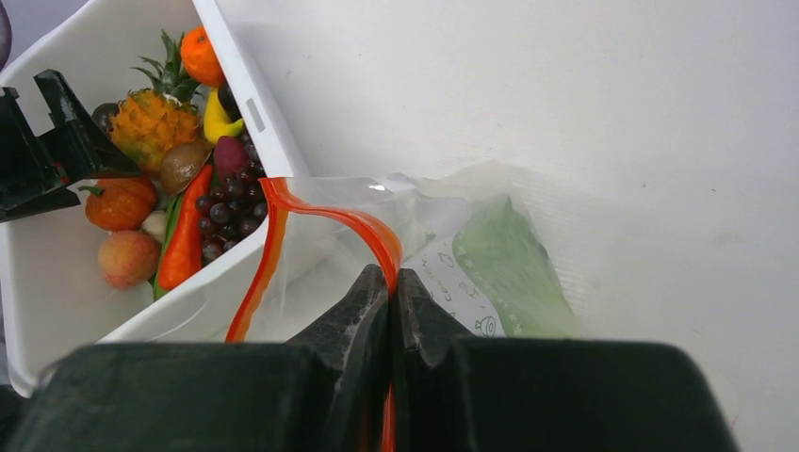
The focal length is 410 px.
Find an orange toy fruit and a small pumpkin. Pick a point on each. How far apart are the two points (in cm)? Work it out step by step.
Orange toy fruit: at (201, 63), depth ≈ 47.6 cm
Small pumpkin: at (123, 198), depth ≈ 47.0 cm
Offset in the image plane ≈ 18.2 cm
Depth offset = 47.6 - 47.0 = 0.6 cm
Total distance = sqrt(offset in the image plane^2 + depth offset^2) = sqrt(18.2^2 + 0.6^2) = 18.2 cm
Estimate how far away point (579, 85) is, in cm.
39.9
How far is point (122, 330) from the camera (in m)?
0.325
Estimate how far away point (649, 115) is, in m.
0.370
